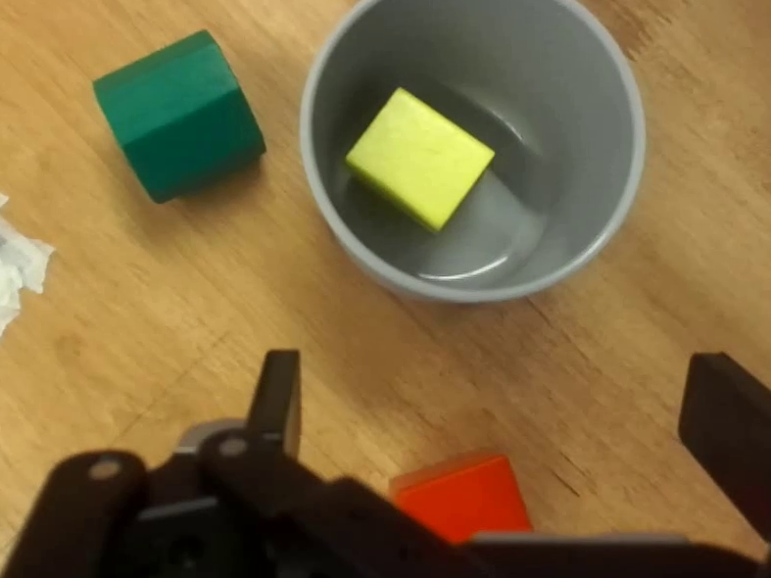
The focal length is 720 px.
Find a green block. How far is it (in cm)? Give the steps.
Pixel: (181, 116)
Endpoints: (150, 54), (211, 183)
Apparent size = √((211 - 150)² + (183 - 54)²) = 143 px
Physical size ≈ 3.9 cm
Distance from the camera = focal length · physical size / apparent size = 720 · 3.9 / 143 = 19.6 cm
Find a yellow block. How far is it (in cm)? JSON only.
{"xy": [418, 158], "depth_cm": 20.2}
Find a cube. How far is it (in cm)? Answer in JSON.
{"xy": [465, 500], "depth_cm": 19.1}
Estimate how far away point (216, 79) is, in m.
0.198
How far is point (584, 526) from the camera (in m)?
0.222
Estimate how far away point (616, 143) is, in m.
0.186
